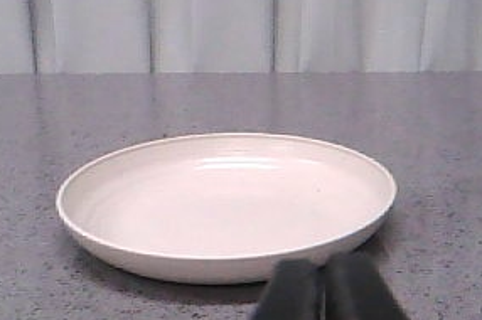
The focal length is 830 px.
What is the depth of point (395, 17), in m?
0.892
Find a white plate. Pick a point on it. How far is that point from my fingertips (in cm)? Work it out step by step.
Where the fingertips would meet: at (320, 312), depth ~ 12.0 cm
White plate: at (201, 209), depth ~ 50.3 cm
Ahead = object depth - fingertip depth = 50.3 - 12.0 = 38.3 cm
Right of the fingertips ~ -7.1 cm
Down from the fingertips ~ 3.4 cm
Straight-line distance = sqrt(ahead**2 + right**2 + down**2) = sqrt(38.3**2 + (-7.1)**2 + 3.4**2) = 39.1 cm
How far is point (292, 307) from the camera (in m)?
0.099
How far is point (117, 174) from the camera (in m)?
0.525
